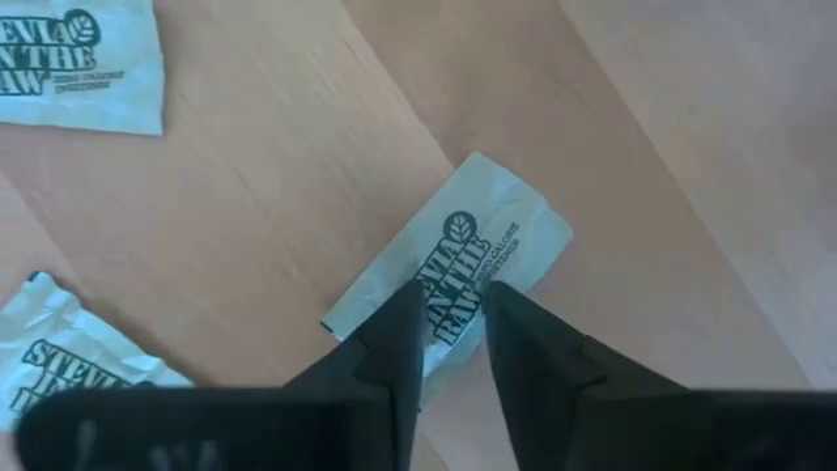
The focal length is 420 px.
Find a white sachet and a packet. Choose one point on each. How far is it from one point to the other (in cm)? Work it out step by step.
White sachet: pixel (487, 234), depth ≈ 10.7 cm
Packet: pixel (66, 352), depth ≈ 10.4 cm
Gap across the image ≈ 10.8 cm
Depth gap = 10.7 − 10.4 = 0.3 cm
Total distance = √(gap across the image² + depth gap²) = √(10.8² + 0.3²) = 10.8 cm
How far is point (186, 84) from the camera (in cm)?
10.4
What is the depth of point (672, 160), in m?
0.110
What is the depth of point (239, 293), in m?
0.106
